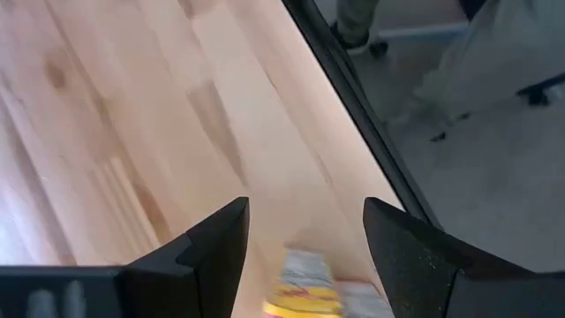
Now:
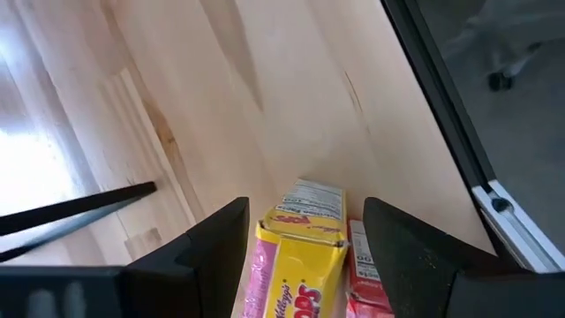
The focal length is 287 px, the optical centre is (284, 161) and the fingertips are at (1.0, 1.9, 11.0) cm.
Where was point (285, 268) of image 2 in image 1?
out of view
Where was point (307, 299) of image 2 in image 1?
out of view
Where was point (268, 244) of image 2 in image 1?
[279, 317]
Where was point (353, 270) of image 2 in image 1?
out of view
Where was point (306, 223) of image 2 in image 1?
[306, 295]
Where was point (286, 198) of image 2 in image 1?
[282, 273]
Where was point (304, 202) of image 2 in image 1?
[298, 274]
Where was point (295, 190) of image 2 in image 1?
[287, 262]
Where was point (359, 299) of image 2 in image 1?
out of view
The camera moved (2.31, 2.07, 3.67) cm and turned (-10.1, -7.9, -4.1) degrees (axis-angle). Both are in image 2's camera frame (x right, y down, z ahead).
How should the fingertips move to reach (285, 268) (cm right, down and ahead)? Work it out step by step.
In image 1: out of view, so can't triangulate
Depth by eye ~ 14.1 cm
Right of the camera = (x - centre x) * depth / focal length = (285 - 284) * 14.1 / 287 = 0.0 cm
Down from the camera = (y - centre y) * depth / focal length = (268 - 161) * 14.1 / 287 = 5.3 cm
Offset = (right, down, depth) - fingertips = (0.0, 5.3, 14.1) - (1.0, 1.9, 11.0) = (-1.0, 3.4, 3.1) cm
Would the fingertips close on that exact spot? no
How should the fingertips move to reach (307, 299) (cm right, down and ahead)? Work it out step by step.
In image 1: out of view, so can't triangulate
Depth by eye ~ 14.0 cm
Right of the camera = (x - centre x) * depth / focal length = (307 - 284) * 14.0 / 287 = 1.1 cm
Down from the camera = (y - centre y) * depth / focal length = (299 - 161) * 14.0 / 287 = 6.7 cm
Offset = (right, down, depth) - fingertips = (1.1, 6.7, 14.0) - (1.0, 1.9, 11.0) = (0.1, 4.8, 3.0) cm
Would the fingertips close on that exact spot? no
